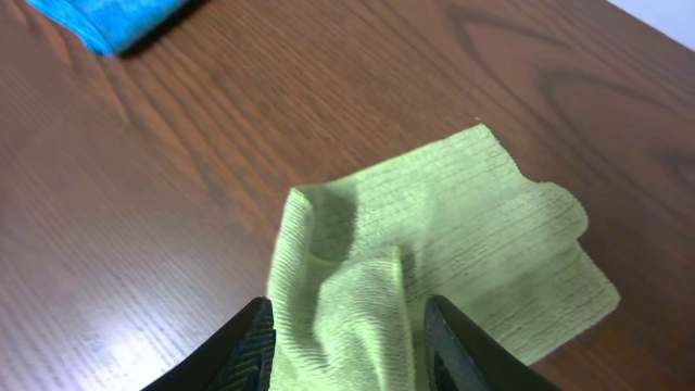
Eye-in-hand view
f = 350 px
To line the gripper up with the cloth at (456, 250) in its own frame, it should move 76 millimeters to the right and 64 millimeters down.
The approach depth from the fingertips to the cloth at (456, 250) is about 132 millimeters.
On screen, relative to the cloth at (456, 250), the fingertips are lower.
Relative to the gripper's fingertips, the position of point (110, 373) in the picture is lower.
